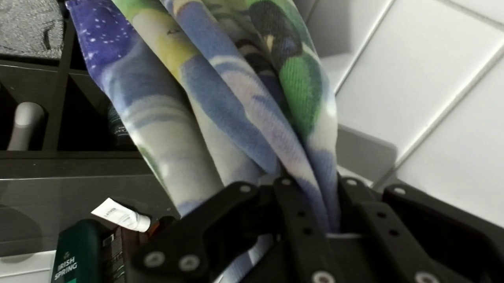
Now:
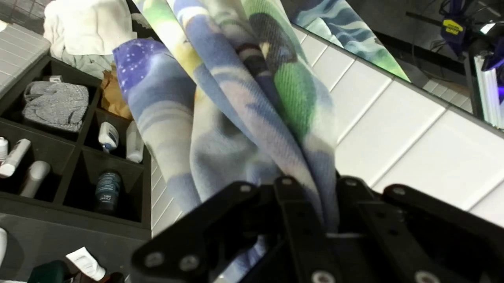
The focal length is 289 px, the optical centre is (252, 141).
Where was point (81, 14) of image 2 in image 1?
out of view
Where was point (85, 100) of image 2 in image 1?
[55, 11]
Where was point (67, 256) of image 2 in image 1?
[94, 212]
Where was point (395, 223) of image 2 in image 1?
on the gripper
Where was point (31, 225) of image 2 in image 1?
[20, 186]
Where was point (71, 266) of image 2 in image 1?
[104, 222]
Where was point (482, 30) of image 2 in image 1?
out of view
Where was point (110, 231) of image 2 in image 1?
[135, 171]
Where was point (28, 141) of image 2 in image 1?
out of view
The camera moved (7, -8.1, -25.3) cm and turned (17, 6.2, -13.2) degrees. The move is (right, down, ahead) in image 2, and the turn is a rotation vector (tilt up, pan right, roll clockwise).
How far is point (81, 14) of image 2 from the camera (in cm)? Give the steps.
Same point in image 1: out of view, so can't triangulate
Depth ≈ 120.2 cm
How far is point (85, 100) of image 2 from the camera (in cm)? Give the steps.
Same point in image 1: (55, 11)
Lens distortion: small
Without the rotation = (55, 11) rotated by (-17, -6.2, 13.2) degrees = (56, 56)
Parallax in y = 56 - 100 = -44 px
Pixels from centre = 56 - 141 = -85 px
Depth = (focal length * move down - pixels from centre * move ahead) / parallax = (289 * (-8.1) - (-85) * (-25.3)) / (-44) = (-2340.9 - 2150.5) / (-44) = -4491.4 / (-44) = 102.1 cm
